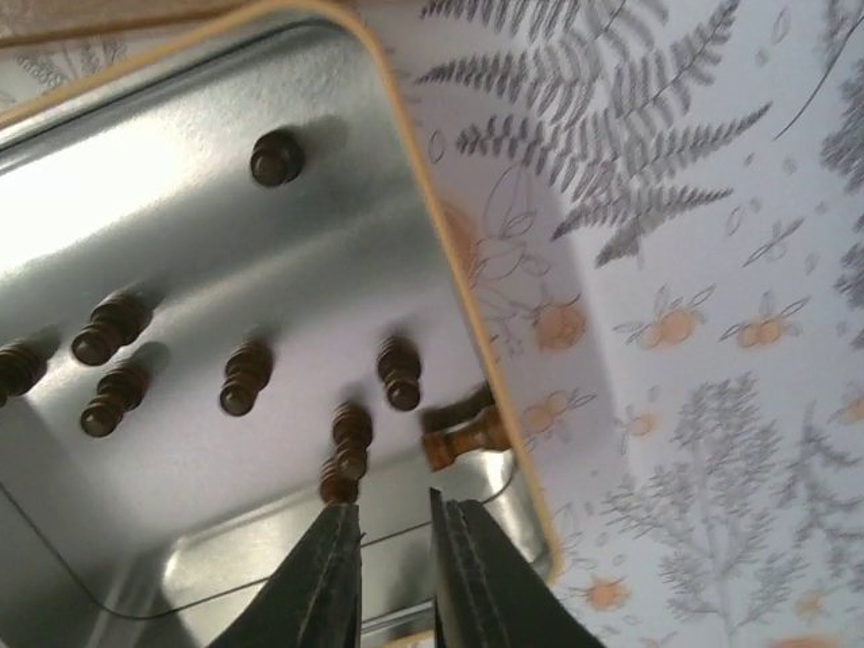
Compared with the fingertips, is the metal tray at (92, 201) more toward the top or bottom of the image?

Top.

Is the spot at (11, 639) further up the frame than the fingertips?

No.

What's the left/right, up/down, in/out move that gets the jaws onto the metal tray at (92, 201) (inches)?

Left: 3.9 in, up: 1.2 in and forward: 4.1 in.

